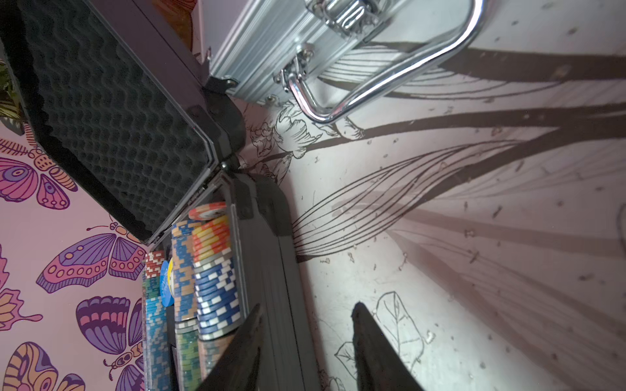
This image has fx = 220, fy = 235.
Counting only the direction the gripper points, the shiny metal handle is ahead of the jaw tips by 5.8 centimetres.
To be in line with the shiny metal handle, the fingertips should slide 5.8 centimetres right.
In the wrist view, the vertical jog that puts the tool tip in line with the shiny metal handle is 9.6 centimetres up.
